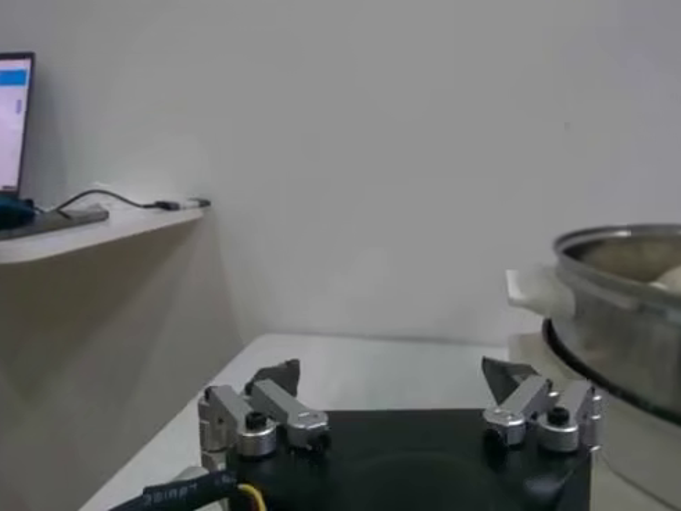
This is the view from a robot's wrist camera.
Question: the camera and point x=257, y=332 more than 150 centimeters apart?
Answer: No.

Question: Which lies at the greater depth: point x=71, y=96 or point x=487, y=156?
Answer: point x=71, y=96

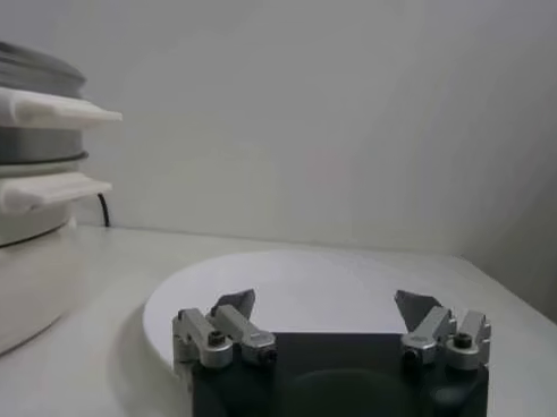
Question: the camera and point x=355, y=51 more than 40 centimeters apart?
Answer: Yes.

